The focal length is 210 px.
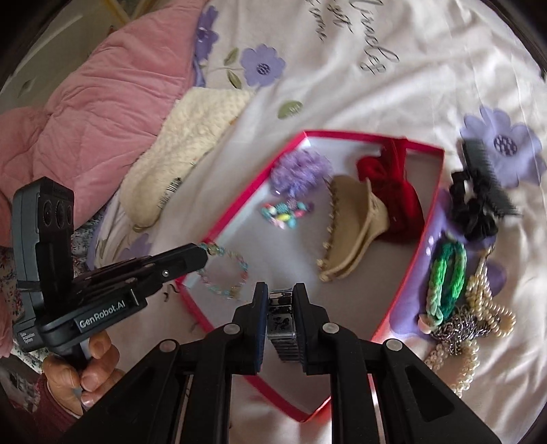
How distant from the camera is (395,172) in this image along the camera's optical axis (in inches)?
7.24

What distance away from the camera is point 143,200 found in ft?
1.210

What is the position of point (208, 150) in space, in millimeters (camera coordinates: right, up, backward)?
(-165, 197, -450)

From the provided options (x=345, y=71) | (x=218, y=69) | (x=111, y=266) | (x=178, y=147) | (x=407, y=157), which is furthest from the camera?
(x=218, y=69)

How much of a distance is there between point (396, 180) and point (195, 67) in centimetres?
72.0

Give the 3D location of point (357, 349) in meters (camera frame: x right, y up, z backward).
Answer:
(0.029, -0.042, -0.064)

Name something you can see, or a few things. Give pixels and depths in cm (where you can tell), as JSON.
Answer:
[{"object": "red-rimmed tray", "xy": [424, 219]}, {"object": "dark banded watch", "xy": [281, 316], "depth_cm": 10.9}, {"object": "pink quilt", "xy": [103, 92]}, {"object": "beaded bracelet", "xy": [226, 272]}]

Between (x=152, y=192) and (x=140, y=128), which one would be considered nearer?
(x=152, y=192)

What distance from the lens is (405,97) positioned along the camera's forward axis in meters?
0.237

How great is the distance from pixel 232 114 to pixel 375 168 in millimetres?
413

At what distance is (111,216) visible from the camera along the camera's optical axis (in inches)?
19.07

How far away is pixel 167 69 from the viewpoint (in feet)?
1.395

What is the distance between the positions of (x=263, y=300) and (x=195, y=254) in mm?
86

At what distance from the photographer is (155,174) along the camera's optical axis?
38.7 centimetres

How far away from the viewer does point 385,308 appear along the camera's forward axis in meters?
0.142

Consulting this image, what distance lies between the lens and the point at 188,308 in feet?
0.683

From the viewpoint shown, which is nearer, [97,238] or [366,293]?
[366,293]

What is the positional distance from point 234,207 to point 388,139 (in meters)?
0.214
